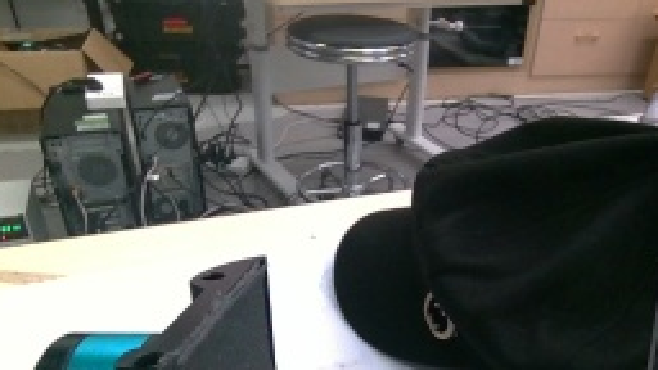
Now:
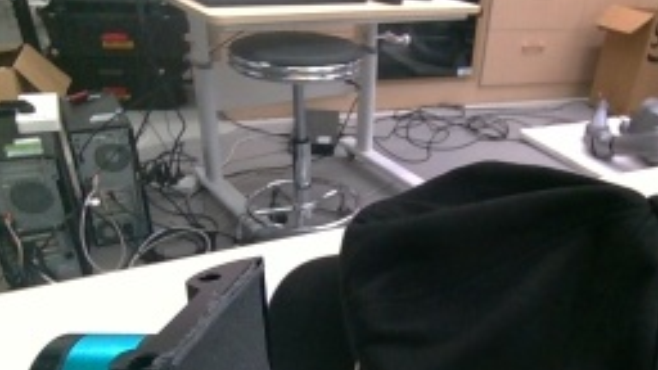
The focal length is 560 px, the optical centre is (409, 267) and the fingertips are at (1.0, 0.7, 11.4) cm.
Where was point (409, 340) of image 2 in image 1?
[481, 273]
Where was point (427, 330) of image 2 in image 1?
[499, 263]
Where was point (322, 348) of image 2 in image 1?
[391, 286]
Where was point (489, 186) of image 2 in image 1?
[561, 134]
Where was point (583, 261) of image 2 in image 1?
[655, 205]
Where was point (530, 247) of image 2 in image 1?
[601, 191]
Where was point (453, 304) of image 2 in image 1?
[524, 241]
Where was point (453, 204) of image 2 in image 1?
[526, 148]
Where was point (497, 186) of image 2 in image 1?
[569, 134]
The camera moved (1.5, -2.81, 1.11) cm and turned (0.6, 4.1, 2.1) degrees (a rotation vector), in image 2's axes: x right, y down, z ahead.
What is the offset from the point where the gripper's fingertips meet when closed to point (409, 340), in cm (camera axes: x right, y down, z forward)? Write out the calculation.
Match in image 1: (481, 273)
Lens distortion: small
Without the rotation = (481, 273) rotated by (-0.6, -4.1, -2.1) degrees = (441, 277)
Shift in y = 277 - 340 = -63 px
Pixels from centre = 277 - 267 = 10 px
Depth = (focal length * move down - pixels from centre * move ahead) / shift = (560 * (-2.81) - 10 * 1.11) / (-63) = (-1573.6 - 11.1) / (-63) = -1584.7 / (-63) = 25.2 cm
Right of the camera = (x - centre x) * depth / focal length = (409 - 409) * 25.2 / 560 = 0.0 cm
Down from the camera = (y - centre y) * depth / focal length = (340 - 267) * 25.2 / 560 = 3.3 cm
Offset = (right, down, depth) - fingertips = (0.0, 3.3, 25.2) - (1.0, 0.7, 11.4) = (-1.0, 2.6, 13.8) cm
Between the fingers? no
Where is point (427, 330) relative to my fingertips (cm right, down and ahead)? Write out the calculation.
Match in image 1: (499, 263)
Lens distortion: small
Without the rotation = (499, 263) rotated by (-0.6, -4.1, -2.1) degrees = (458, 266)
Shift in y = 266 - 330 = -64 px
Pixels from centre = 266 - 267 = -1 px
Depth = (focal length * move down - pixels from centre * move ahead) / shift = (560 * (-2.81) - (-1) * 1.11) / (-64) = (-1573.6 - (-1.11)) / (-64) = -1572.49 / (-64) = 24.6 cm
Right of the camera = (x - centre x) * depth / focal length = (427 - 409) * 24.6 / 560 = 0.8 cm
Down from the camera = (y - centre y) * depth / focal length = (330 - 267) * 24.6 / 560 = 2.8 cm
Offset = (right, down, depth) - fingertips = (0.8, 2.8, 24.6) - (1.0, 0.7, 11.4) = (-0.2, 2.1, 13.2) cm
Between the fingers? no
